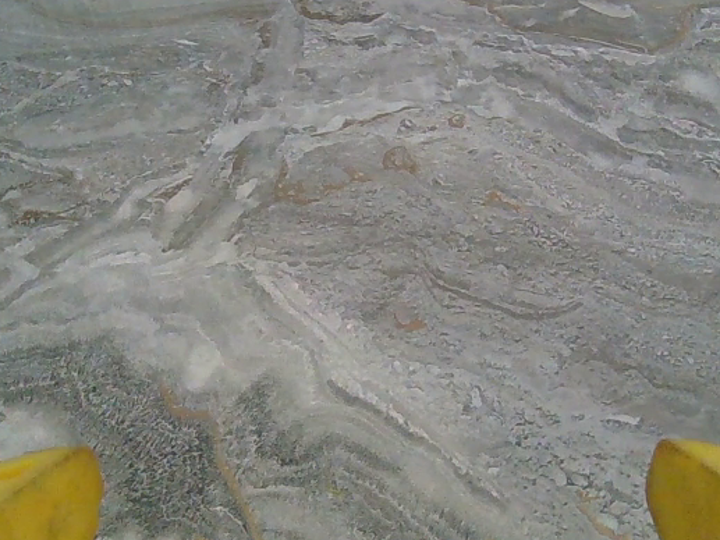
Q1. Figure out the depth difference between the surface at x=329, y=245 and the closer surface at x=425, y=401
(Unit: mm) No need to be exact.
A1. About 35 millimeters.

Q2. quick q: the surface at x=524, y=7 under 100 millimeters from the cam? True or false?
A2. False.

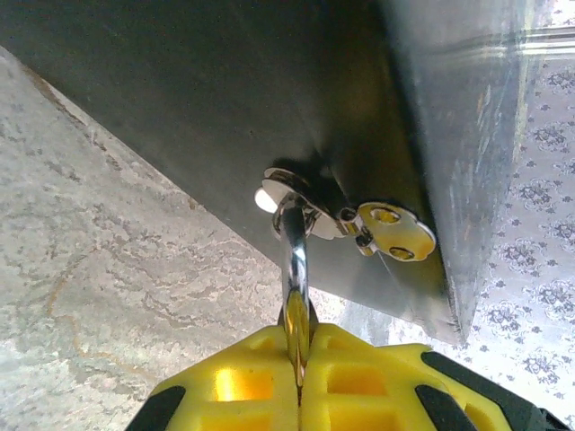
Q3. quick q: the surface at x=360, y=371 under 50 millimeters from the cam? True or false?
A3. False.

